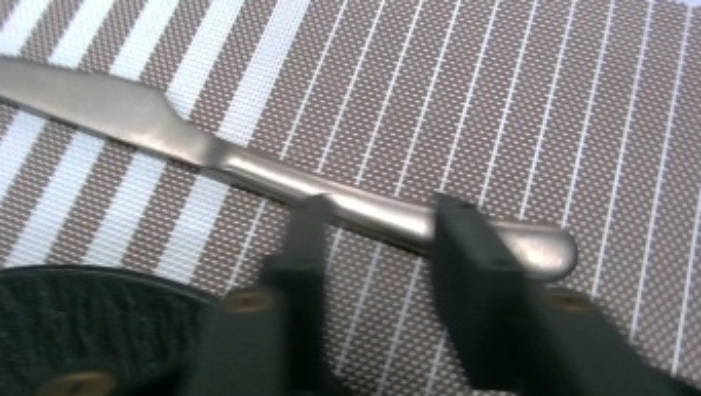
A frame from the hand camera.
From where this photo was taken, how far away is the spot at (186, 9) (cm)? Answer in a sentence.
The photo places the spot at (186, 9) at a depth of 15.7 cm.
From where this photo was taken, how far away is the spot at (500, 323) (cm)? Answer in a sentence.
The photo places the spot at (500, 323) at a depth of 7.4 cm.
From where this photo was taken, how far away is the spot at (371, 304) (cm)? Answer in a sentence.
The photo places the spot at (371, 304) at a depth of 13.0 cm.
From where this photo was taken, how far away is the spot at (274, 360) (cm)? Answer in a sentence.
The photo places the spot at (274, 360) at a depth of 5.8 cm.
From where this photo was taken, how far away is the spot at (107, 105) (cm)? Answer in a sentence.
The photo places the spot at (107, 105) at a depth of 14.4 cm.
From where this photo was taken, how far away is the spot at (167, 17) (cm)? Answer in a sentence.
The photo places the spot at (167, 17) at a depth of 15.6 cm.
